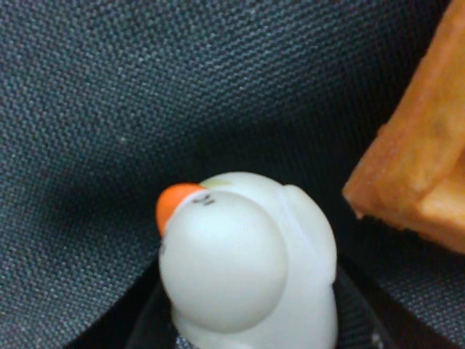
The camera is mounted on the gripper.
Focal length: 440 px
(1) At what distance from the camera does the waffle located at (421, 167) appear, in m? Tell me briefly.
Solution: It's roughly 0.091 metres from the lens.
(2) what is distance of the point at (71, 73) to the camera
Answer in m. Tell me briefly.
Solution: 0.112 metres, roughly.
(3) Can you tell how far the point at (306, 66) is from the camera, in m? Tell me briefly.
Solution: That's 0.114 metres.
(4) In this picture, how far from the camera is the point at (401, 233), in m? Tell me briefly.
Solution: Estimated at 0.127 metres.
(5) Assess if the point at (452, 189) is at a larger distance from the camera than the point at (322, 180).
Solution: no
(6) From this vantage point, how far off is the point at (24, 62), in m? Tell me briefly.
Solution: Estimated at 0.111 metres.
